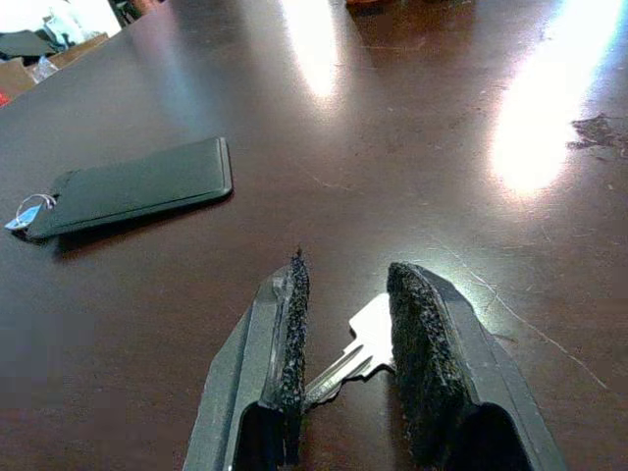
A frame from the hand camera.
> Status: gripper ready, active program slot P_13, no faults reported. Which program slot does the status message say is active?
P_13
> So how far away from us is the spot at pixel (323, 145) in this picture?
Approximately 22.8 cm.
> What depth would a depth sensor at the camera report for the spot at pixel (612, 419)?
Around 10.4 cm.
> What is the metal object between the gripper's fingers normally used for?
It is normally used for opening and closing a lock.
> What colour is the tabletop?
The tabletop is dark brown.
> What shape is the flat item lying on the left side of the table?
It is roughly rectangular with rounded corners.
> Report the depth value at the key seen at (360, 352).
13.0 cm from the camera.
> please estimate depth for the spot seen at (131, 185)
Its depth is about 22.6 cm.
